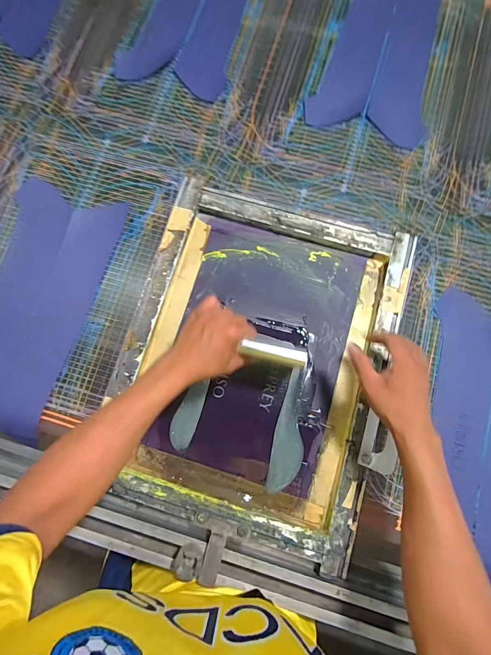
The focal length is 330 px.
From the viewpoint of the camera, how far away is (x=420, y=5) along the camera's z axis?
702 mm

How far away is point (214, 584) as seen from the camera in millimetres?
470

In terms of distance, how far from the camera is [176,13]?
2.324 ft

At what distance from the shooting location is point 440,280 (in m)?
0.590

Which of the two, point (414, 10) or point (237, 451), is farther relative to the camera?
point (414, 10)

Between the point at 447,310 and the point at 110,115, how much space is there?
0.739m

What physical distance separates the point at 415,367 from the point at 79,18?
0.954 metres

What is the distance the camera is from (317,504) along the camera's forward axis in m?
0.524

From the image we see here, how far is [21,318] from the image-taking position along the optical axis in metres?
0.589

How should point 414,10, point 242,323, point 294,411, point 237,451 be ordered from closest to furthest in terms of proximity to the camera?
point 242,323, point 294,411, point 237,451, point 414,10

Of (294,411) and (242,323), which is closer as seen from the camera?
(242,323)

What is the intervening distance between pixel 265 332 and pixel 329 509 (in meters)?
0.296

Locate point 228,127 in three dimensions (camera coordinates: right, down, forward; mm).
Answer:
(-33, -392, 658)

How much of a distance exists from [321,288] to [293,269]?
0.059m

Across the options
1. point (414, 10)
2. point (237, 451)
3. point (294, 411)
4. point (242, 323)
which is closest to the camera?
point (242, 323)

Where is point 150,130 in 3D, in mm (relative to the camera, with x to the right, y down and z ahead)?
(-187, -387, 657)

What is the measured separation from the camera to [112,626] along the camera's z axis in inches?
10.59

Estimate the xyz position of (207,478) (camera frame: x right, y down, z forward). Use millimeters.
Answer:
(-60, 241, 535)

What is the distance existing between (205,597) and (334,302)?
469 millimetres

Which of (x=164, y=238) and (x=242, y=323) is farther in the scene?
(x=164, y=238)

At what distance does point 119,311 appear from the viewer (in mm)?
592

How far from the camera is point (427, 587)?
33.0cm

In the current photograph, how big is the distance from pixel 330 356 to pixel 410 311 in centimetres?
16.2
